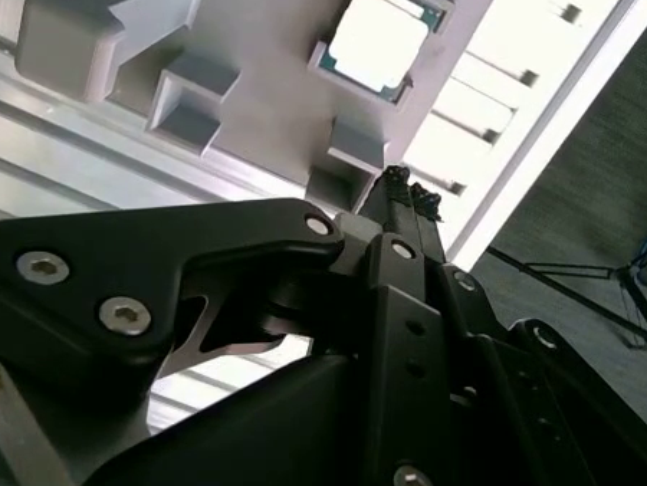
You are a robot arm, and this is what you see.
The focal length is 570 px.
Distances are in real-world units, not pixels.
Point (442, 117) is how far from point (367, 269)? 9.8in
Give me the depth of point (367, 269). 4.4in
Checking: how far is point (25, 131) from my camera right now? 14.5in
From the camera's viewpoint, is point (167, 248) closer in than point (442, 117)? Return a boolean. True
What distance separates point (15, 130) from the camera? 14.5in
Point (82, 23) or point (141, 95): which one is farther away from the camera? Point (141, 95)
